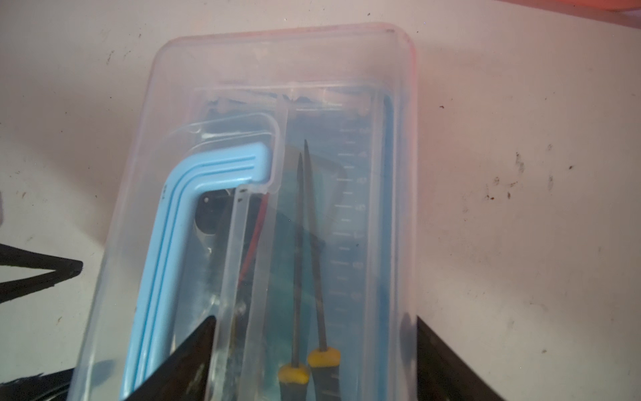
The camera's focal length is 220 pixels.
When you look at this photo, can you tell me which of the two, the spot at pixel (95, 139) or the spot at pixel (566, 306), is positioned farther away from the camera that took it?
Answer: The farther one is the spot at pixel (95, 139).
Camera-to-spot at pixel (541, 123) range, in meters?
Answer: It's roughly 0.202 m from the lens.
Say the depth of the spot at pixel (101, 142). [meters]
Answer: Roughly 0.282 m from the viewpoint.
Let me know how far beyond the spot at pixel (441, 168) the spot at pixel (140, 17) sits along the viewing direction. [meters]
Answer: About 0.110 m.
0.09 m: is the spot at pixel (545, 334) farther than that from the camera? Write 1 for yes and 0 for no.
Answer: 1
